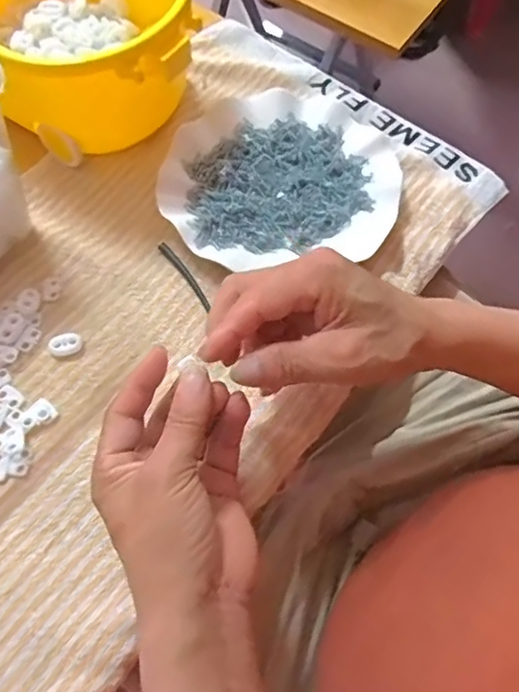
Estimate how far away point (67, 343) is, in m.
0.38
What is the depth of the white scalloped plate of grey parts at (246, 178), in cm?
44.2
